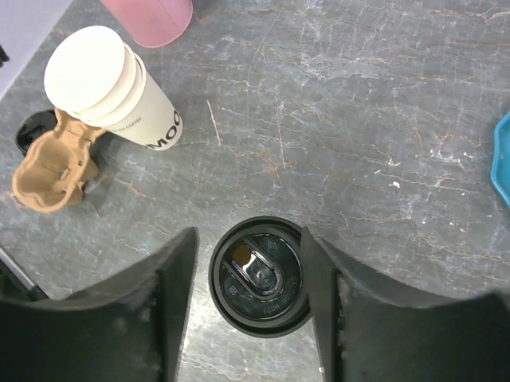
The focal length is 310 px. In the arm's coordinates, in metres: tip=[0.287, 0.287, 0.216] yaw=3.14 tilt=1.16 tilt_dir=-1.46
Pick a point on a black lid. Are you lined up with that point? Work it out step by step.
Black lid: at (256, 274)
Spot straight below the gripper: (279, 250)
Error right in the image ≈ -0.018 m
Error up in the image ≈ -0.016 m
Image right, in the arm's axes = (cos(yaw), sin(yaw)) = (cos(3.14), sin(3.14)) = (-1.000, 0.002)
Image up, in the arm's axes = (-sin(yaw), cos(yaw)) = (-0.002, -1.000)
Move = error right · image right + error up · image up = -0.018 · (-1.000, 0.002) + (-0.016) · (-0.002, -1.000) = (0.018, 0.016) m
Target = tip + move = (0.287, 0.287) + (0.018, 0.016) = (0.305, 0.303) m
Distance to move = √(0.018² + 0.016²) = 0.024 m
Lined up (within 0.02 m)? 0.024 ≥ 0.02, so no
